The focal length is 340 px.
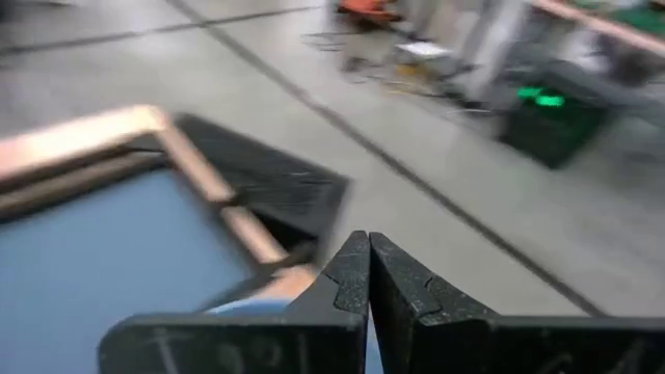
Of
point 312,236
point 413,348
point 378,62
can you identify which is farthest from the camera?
point 378,62

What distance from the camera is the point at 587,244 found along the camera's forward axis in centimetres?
171.6

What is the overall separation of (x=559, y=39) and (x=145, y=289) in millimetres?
2488

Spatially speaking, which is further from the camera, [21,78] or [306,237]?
[21,78]

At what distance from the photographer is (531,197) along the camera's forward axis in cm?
193.0

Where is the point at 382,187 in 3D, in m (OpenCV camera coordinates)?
(0.260, -0.007, 1.793)

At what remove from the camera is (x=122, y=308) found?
0.411 meters

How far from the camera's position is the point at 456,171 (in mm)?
1999

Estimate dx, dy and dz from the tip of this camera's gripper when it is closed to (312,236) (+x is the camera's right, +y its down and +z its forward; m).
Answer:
(-0.062, 0.095, 0.695)

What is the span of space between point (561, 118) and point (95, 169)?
239.1cm

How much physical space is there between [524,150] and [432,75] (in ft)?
3.199

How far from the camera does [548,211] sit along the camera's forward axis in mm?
1861

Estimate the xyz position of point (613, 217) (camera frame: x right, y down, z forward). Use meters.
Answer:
(1.613, 0.167, 1.923)

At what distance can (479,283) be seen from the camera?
1440mm

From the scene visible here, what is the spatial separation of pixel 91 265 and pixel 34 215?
131 mm

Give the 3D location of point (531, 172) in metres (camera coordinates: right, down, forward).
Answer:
(1.251, -0.100, 2.120)

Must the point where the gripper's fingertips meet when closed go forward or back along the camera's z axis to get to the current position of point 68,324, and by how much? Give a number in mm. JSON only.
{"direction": "forward", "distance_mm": 278}

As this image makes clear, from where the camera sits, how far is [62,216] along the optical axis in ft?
1.597

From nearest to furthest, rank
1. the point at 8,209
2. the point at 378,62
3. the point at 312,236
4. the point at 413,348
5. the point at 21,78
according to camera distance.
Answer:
1. the point at 413,348
2. the point at 8,209
3. the point at 312,236
4. the point at 21,78
5. the point at 378,62

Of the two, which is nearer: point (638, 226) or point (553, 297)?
point (553, 297)

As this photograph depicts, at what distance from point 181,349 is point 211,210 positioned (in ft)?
1.743

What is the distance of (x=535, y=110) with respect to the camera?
214.6cm

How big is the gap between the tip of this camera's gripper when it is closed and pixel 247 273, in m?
0.404

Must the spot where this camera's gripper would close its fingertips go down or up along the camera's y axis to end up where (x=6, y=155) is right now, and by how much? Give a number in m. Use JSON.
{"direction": "up", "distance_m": 0.072}

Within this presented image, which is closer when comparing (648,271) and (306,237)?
(306,237)

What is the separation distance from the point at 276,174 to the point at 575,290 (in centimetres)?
143.1

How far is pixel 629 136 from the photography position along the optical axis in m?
2.633
